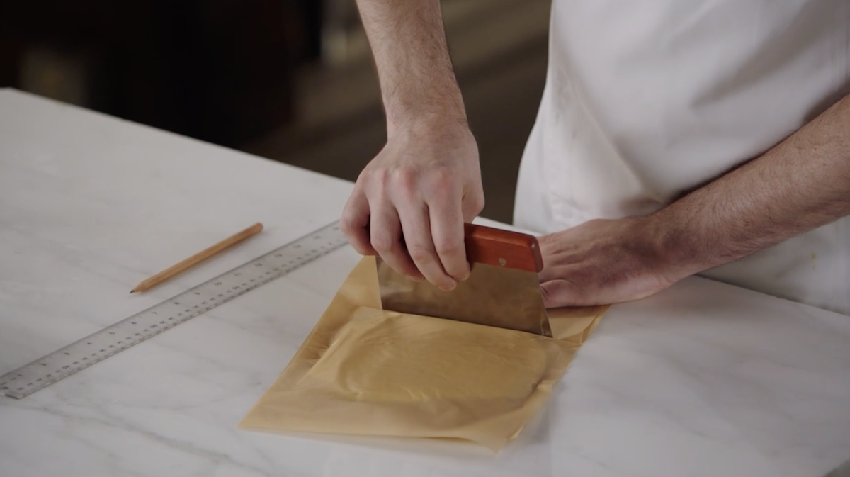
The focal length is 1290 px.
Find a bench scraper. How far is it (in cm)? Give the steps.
Location: (484, 286)
Endpoints: (382, 293), (538, 280)
Size in the image = √((538 − 382)² + (293 − 280)²) = 157 px
Real size ≈ 12.0 cm
Depth = focal length × real size ÷ size in the image = 1290 × 12.0 ÷ 157 = 98.6 cm
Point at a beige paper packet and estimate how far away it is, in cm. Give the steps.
Location: (415, 371)
Endpoints: (272, 384), (568, 364)
Size in the image = √((568 − 272)² + (384 − 364)²) = 297 px
Real size ≈ 21.7 cm
Depth = focal length × real size ÷ size in the image = 1290 × 21.7 ÷ 297 = 94.3 cm
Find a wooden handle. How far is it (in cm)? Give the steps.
Location: (502, 248)
Endpoints: (466, 238), (542, 259)
Size in the image = √((542 − 466)² + (259 − 238)²) = 79 px
Real size ≈ 5.8 cm
Depth = focal length × real size ÷ size in the image = 1290 × 5.8 ÷ 79 = 94.7 cm
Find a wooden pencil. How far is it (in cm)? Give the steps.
Location: (196, 259)
Endpoints: (130, 292), (261, 225)
Size in the image = √((261 − 130)² + (292 − 225)²) = 147 px
Real size ≈ 12.5 cm
Depth = focal length × real size ÷ size in the image = 1290 × 12.5 ÷ 147 = 109.7 cm
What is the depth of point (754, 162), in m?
1.023
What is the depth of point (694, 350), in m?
0.970
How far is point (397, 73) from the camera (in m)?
1.072
